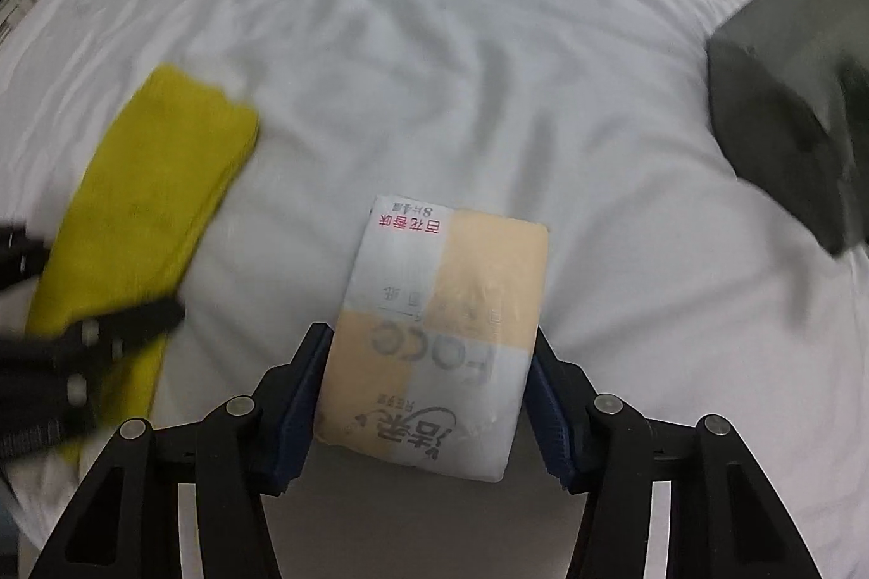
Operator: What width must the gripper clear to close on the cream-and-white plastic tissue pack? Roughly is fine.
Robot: 49 mm
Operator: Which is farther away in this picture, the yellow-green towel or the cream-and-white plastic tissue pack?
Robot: the yellow-green towel
